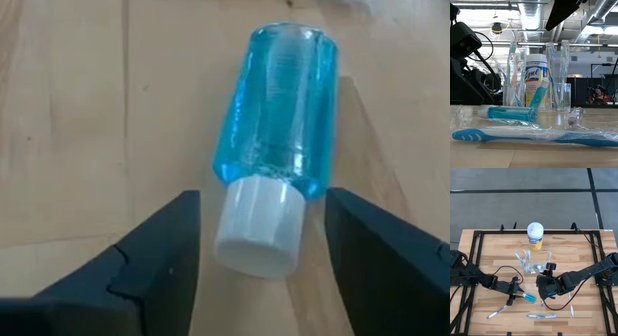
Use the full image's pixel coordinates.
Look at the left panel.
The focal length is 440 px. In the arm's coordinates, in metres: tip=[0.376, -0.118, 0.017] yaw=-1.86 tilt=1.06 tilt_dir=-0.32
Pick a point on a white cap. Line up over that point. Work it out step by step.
White cap: at (257, 231)
Spot straight below the gripper: (265, 210)
Error right in the image ≈ -0.002 m
Error up in the image ≈ -0.006 m
Image right, in the arm's axes = (cos(yaw), sin(yaw)) = (cos(-1.86), sin(-1.86)) = (-0.285, -0.958)
Image up, in the arm's axes = (-sin(yaw), cos(yaw)) = (0.958, -0.285)
Move = error right · image right + error up · image up = -0.002 · (-0.285, -0.958) + (-0.006) · (0.958, -0.285) = (-0.005, 0.004) m
New position = tip + move = (0.376, -0.118) + (-0.005, 0.004) = (0.371, -0.114) m
Length of the move = √((-0.005)² + 0.004²) = 0.006 m
Already lined up (within 0.02 m)? 0.006 < 0.02, so yes
